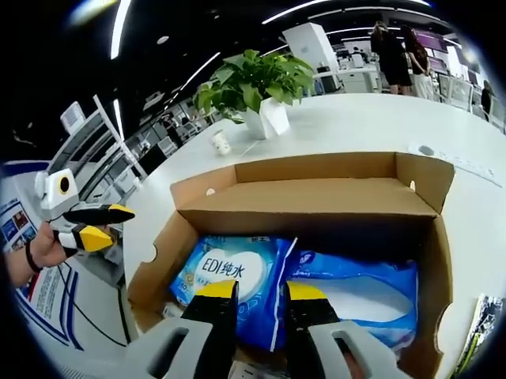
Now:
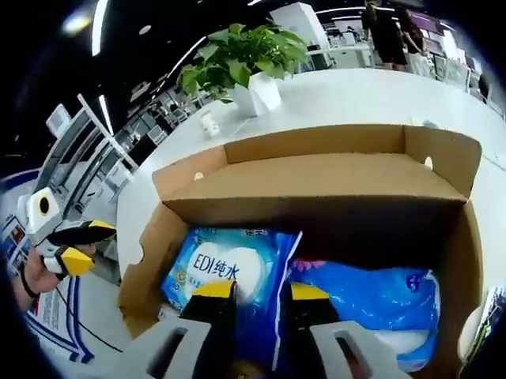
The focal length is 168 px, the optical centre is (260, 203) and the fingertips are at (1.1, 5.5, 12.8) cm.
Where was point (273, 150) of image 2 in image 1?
[279, 173]
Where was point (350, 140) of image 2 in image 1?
[348, 166]
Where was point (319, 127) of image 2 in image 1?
[322, 154]
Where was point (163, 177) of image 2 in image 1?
[178, 189]
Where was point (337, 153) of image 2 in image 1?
[335, 178]
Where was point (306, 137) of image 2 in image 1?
[310, 163]
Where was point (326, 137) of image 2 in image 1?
[327, 163]
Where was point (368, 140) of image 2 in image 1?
[364, 165]
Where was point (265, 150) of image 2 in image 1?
[272, 172]
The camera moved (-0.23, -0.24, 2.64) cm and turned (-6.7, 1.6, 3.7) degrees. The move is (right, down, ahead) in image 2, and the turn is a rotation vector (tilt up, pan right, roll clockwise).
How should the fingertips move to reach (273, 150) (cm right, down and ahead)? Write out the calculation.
Same point in image 1: (279, 173)
Lens distortion: small
With the camera's turn undone = (279, 173) rotated by (6.7, -1.6, -3.7) degrees = (272, 151)
Disparity in x = 272 - 273 = -1 px, too small to triangulate
Depth by eye ≈ 27.2 cm
Right of the camera ≈ 2.2 cm
Down from the camera ≈ -9.0 cm
From the fingertips = (right, down, depth) - fingertips = (2.2, -9.0, 27.2) - (1.1, 5.5, 12.8) = (1.1, -14.5, 14.4) cm
If I closed now, would that point be between the fingertips? no
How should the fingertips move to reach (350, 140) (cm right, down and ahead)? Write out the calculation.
Same point in image 1: (348, 166)
Lens distortion: too large to triangulate
Depth by eye ≈ 20.6 cm
Right of the camera ≈ 13.1 cm
Down from the camera ≈ -9.1 cm
From the fingertips = (right, down, depth) - fingertips = (13.1, -9.1, 20.6) - (1.1, 5.5, 12.8) = (12.0, -14.6, 7.8) cm
If I closed now, would that point be between the fingertips? no
